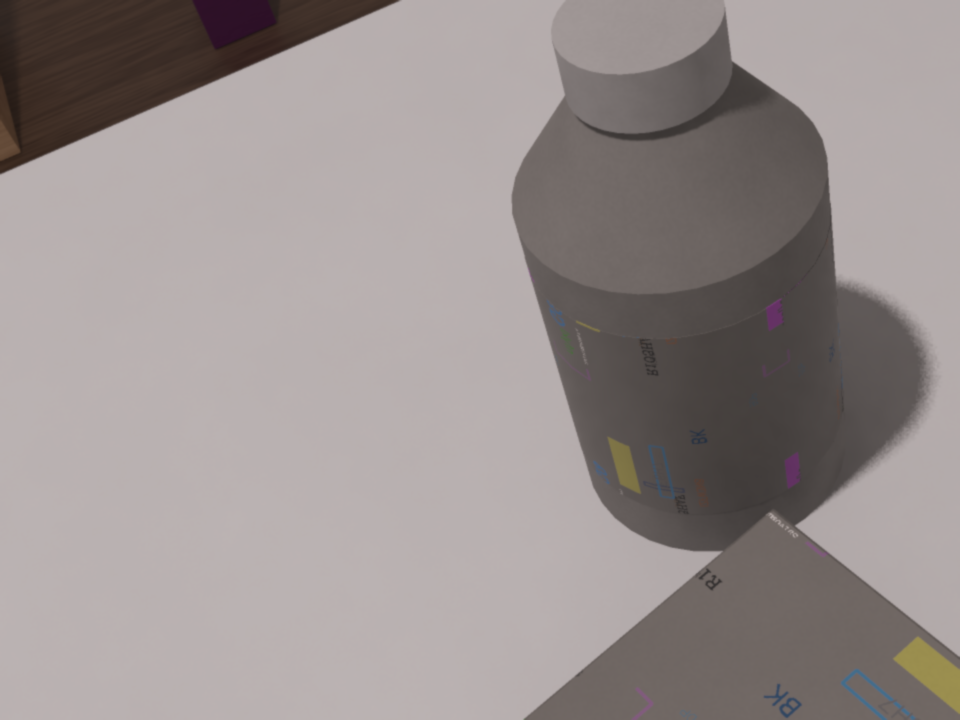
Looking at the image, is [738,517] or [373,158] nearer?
[738,517]

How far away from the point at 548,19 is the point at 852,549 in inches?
8.60

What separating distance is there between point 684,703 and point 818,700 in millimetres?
24

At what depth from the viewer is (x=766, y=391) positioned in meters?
0.279

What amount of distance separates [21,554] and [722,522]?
0.178m

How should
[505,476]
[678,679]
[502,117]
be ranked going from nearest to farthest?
[678,679] → [505,476] → [502,117]

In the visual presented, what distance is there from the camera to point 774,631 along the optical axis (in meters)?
0.270

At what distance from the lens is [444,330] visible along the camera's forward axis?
379 millimetres

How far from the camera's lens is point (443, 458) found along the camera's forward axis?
351 millimetres

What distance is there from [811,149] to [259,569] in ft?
0.540

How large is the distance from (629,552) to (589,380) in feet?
0.180

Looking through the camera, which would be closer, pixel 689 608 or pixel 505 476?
pixel 689 608

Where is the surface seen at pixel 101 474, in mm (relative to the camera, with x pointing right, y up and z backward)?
(-99, -30, -374)

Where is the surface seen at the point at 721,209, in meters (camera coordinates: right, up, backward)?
(0.042, 0.026, -0.250)

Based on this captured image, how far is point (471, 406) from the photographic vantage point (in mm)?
360

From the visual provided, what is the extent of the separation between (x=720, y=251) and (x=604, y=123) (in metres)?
0.030

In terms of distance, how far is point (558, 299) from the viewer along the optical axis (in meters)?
0.271

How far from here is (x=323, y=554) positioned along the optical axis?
1.118 ft

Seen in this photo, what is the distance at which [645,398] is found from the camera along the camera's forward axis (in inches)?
10.98

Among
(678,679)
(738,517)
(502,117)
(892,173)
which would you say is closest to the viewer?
(678,679)

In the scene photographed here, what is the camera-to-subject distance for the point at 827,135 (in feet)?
1.290

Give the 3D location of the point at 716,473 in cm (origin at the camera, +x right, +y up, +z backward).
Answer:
(4.9, -2.3, -29.4)

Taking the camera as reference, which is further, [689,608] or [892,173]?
[892,173]
